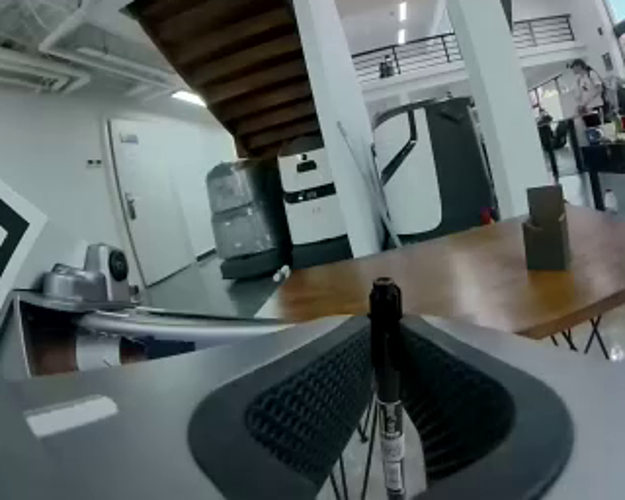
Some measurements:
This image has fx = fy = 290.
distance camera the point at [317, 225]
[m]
2.30
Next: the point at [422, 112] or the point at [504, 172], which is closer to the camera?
point at [504, 172]
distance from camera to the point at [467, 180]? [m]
1.51
